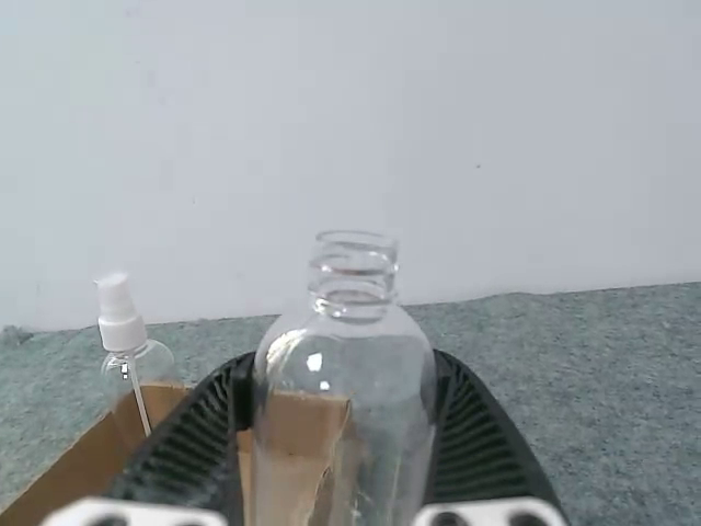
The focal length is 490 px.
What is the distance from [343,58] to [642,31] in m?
0.268

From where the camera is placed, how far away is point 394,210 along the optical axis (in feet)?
1.744

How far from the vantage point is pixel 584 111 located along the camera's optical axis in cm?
47.9

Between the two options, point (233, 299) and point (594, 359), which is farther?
point (233, 299)

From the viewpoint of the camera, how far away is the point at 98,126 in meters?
0.496

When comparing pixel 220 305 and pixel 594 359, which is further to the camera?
pixel 220 305

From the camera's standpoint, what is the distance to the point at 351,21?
1.465 feet

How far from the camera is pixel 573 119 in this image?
1.584 feet

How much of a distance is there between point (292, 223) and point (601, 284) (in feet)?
1.162

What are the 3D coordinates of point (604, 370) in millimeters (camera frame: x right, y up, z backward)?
(210, -93, -429)

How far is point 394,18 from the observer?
446mm

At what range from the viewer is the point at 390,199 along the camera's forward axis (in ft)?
1.724

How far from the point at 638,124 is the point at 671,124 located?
1.30 inches

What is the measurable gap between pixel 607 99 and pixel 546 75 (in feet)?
0.212

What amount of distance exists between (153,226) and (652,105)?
0.523m

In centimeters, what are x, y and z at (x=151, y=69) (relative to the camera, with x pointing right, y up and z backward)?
(-19.7, 18.3, -46.8)

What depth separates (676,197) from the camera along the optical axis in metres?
0.515

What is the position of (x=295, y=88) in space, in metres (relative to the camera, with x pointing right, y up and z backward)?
(-0.063, 0.170, -0.478)

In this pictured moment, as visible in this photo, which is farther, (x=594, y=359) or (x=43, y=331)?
(x=43, y=331)

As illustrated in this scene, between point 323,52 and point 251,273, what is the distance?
9.96 inches

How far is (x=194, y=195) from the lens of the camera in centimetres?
53.0
